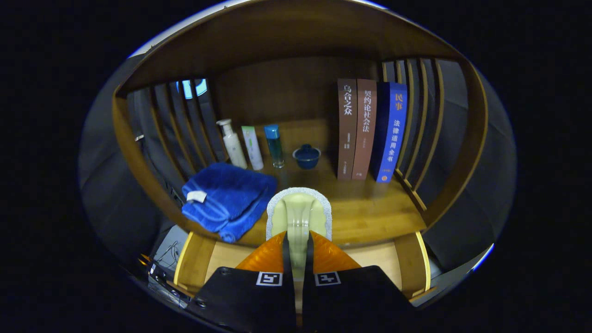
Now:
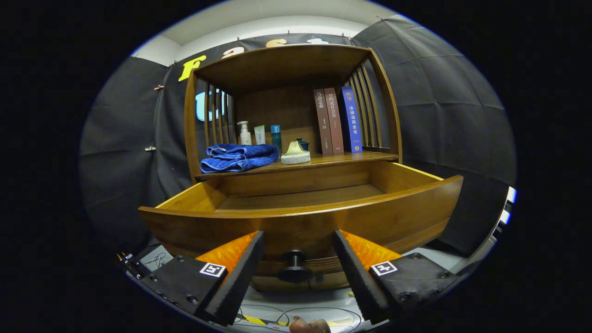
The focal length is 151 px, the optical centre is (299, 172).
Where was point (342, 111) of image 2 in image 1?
[382, 124]
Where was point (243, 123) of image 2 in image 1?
[225, 123]
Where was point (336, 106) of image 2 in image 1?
[372, 113]
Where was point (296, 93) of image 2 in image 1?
[305, 66]
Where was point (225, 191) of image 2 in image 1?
hidden
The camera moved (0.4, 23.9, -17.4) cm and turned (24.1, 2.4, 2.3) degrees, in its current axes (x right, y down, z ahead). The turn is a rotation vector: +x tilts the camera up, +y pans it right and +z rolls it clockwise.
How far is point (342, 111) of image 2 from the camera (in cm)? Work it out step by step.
Match in image 1: (382, 124)
Lens distortion: too large to triangulate
Estimated depth ≈ 48.0 cm
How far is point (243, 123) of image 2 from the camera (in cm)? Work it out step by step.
Match in image 1: (225, 123)
Lens distortion: too large to triangulate
Estimated depth ≈ 54.7 cm
